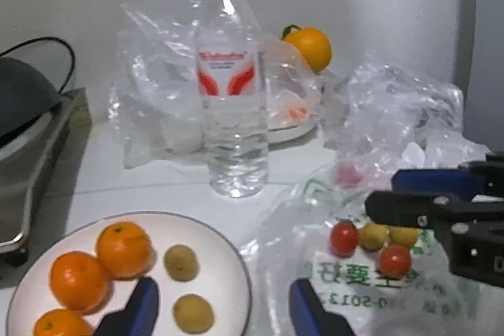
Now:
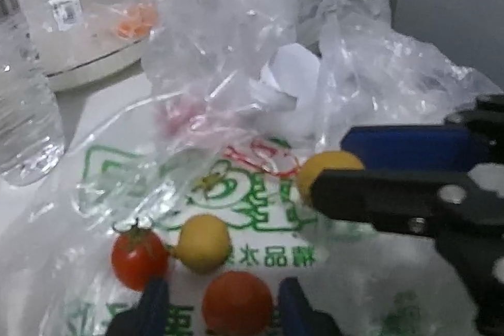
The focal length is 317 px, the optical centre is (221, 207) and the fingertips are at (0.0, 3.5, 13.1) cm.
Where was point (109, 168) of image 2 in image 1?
[317, 193]
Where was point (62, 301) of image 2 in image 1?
[293, 259]
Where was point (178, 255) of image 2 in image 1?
[360, 242]
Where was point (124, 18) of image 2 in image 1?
[300, 104]
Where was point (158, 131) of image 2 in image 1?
[340, 178]
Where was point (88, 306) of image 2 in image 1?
[308, 263]
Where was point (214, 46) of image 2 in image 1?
[375, 137]
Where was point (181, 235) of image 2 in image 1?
[363, 231]
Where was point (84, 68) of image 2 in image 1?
[274, 133]
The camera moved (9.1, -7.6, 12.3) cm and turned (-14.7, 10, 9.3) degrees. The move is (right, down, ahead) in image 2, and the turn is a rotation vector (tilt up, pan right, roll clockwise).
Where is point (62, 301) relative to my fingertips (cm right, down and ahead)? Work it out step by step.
Match in image 1: (293, 259)
Lens distortion: too large to triangulate
Depth by eye: about 13.1 cm
Right of the camera: about -7.5 cm
Down from the camera: about 4.4 cm
Offset = (right, down, depth) - fingertips = (-7.5, 4.4, 13.1) - (0.0, 3.5, 13.1) = (-7.5, 0.9, 0.0) cm
Would closing now pinch that exact spot? no
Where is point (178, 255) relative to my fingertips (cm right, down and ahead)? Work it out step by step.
Match in image 1: (360, 242)
Lens distortion: too large to triangulate
Depth by eye: about 13.9 cm
Right of the camera = (x - centre x) * depth / focal length = (178 - 221) * 13.9 / 317 = -1.9 cm
Down from the camera = (y - centre y) * depth / focal length = (255 - 207) * 13.9 / 317 = 2.1 cm
Offset = (right, down, depth) - fingertips = (-1.9, 2.1, 13.9) - (0.0, 3.5, 13.1) = (-1.9, -1.4, 0.8) cm
Would closing now pinch that exact spot? maybe
